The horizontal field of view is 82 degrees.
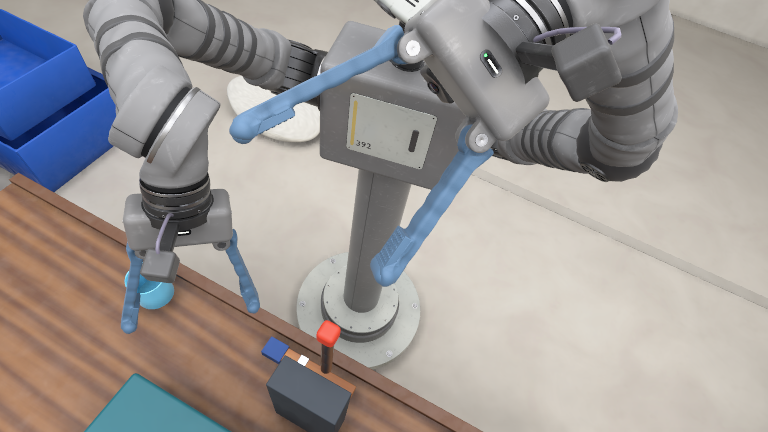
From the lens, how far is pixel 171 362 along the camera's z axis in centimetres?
99.3

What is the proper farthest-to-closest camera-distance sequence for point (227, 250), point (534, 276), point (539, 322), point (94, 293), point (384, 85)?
1. point (534, 276)
2. point (539, 322)
3. point (94, 293)
4. point (384, 85)
5. point (227, 250)

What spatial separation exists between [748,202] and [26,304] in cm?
346.2

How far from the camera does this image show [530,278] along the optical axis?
2.16 meters

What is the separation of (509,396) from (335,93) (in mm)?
1495

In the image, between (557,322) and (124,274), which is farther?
(557,322)

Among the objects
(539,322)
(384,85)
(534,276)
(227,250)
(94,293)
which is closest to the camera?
(227,250)

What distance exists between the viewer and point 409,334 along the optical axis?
1867 mm

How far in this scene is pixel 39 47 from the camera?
6.847 ft

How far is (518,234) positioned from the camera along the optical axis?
7.545ft

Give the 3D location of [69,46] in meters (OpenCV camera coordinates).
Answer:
(-1.400, -0.754, 1.955)

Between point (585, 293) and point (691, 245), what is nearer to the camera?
point (585, 293)

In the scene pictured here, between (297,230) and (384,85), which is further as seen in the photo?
(297,230)

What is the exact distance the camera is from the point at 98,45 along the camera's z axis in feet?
1.50

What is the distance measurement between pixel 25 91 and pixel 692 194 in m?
3.46

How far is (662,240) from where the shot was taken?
94.53 inches

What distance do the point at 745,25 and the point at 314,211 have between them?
4062mm

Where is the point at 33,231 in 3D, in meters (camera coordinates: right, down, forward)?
(-0.902, 0.040, 1.131)

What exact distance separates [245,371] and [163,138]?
2.535 ft

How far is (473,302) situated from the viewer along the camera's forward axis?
204.2cm

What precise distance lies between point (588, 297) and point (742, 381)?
735 millimetres

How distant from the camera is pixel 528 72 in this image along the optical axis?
27.5 cm

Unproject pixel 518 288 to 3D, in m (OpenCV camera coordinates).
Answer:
(0.647, 0.349, 2.115)
